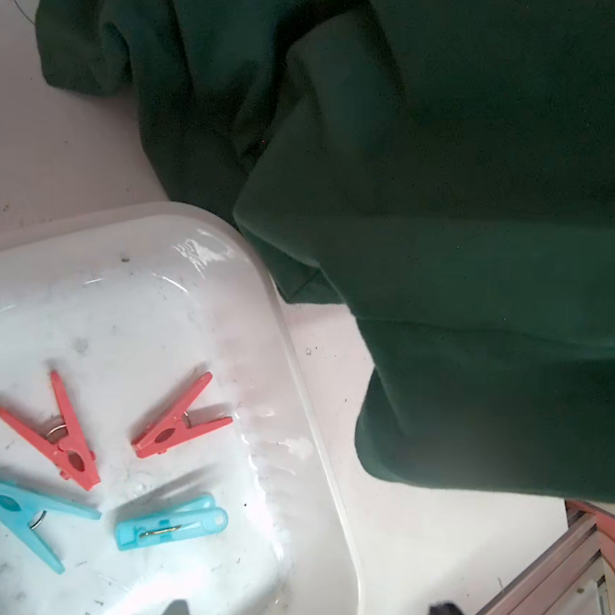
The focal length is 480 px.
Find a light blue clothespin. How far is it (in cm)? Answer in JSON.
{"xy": [197, 518], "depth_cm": 25.4}
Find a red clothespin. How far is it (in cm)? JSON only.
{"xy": [69, 452], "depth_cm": 23.9}
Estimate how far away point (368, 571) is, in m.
0.35
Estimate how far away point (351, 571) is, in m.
0.26
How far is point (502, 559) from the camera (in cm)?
44.6
